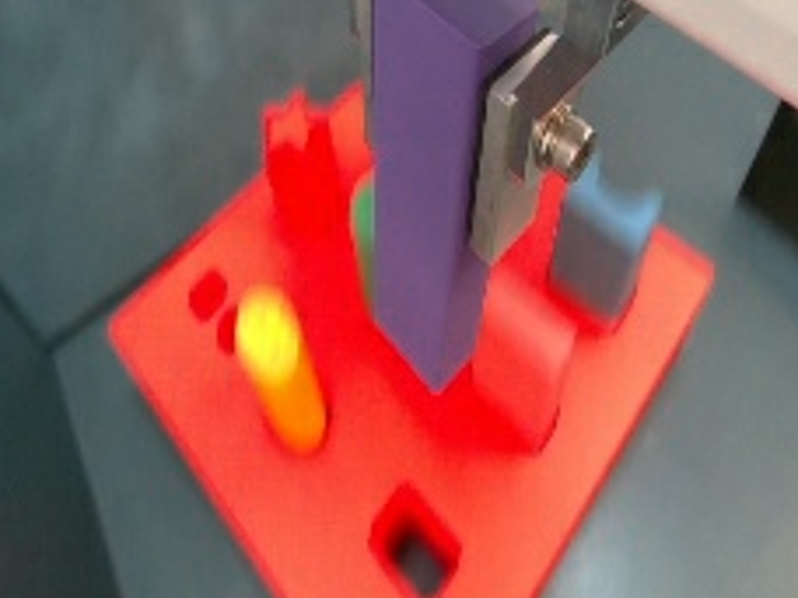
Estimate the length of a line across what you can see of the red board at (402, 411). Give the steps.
True span ≈ 23.8 cm
Edge pixels: (163, 272), (580, 515)
Span in the image = sqrt((580 - 163)^2 + (515 - 272)^2) = 483 px
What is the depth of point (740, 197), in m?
0.365
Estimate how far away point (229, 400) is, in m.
0.271
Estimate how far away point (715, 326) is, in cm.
32.7
